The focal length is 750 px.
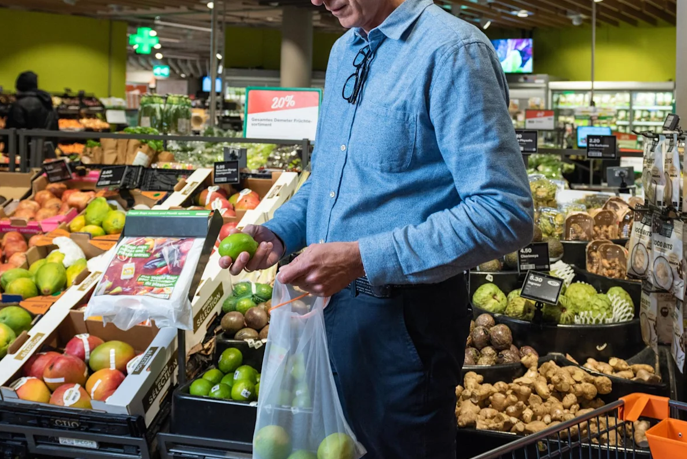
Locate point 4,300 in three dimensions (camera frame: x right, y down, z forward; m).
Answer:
(-1.20, 0.25, 2.76)

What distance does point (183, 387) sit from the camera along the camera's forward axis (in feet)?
7.30

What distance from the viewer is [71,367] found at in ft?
7.68

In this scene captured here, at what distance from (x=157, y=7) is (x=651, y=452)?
12719 millimetres

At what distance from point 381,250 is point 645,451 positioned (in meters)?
0.86

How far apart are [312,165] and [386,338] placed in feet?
1.31

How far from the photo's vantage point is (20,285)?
2.84m

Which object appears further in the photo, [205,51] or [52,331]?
[205,51]

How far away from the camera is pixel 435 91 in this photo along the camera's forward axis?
1.25 m

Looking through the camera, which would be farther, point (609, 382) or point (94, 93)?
point (94, 93)

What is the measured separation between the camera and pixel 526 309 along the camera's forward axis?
298 cm

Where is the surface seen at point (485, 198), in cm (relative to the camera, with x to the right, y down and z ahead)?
(23, -5, 119)

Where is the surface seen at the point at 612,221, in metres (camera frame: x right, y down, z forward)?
(1.33, -0.04, 3.69)

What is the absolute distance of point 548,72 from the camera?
1554cm

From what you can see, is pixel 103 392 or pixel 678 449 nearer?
pixel 678 449

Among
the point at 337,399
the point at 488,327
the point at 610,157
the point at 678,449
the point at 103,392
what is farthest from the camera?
the point at 610,157

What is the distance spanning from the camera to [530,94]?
46.7 ft

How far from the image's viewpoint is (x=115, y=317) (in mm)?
1951

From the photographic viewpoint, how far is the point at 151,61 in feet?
78.2

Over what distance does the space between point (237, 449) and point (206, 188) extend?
184 centimetres

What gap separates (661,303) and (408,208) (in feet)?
4.86

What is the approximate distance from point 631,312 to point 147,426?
1.83 m

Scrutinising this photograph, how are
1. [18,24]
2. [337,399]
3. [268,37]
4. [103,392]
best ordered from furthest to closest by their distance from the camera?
[268,37] → [18,24] → [103,392] → [337,399]
